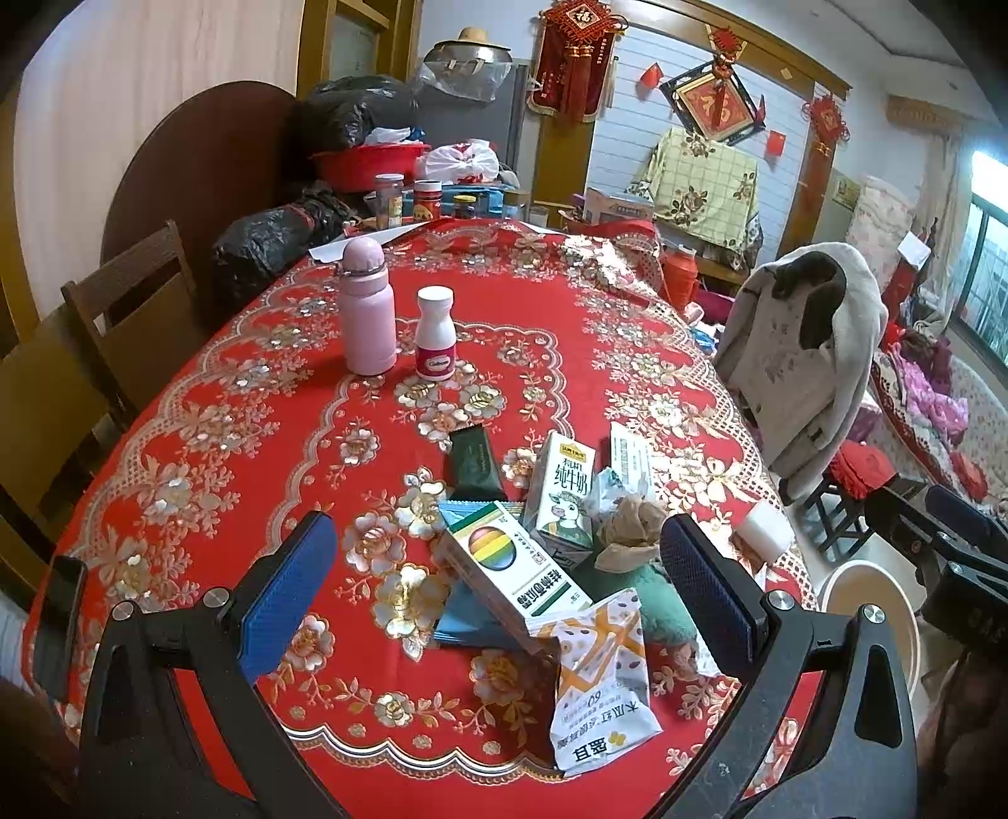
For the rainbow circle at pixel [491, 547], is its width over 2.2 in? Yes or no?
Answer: no
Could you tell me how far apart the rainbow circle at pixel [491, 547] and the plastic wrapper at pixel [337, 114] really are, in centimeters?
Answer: about 136.4 cm
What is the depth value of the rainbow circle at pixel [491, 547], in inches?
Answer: about 9.6 in
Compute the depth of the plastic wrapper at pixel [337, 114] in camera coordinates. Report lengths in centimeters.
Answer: about 91.8 cm
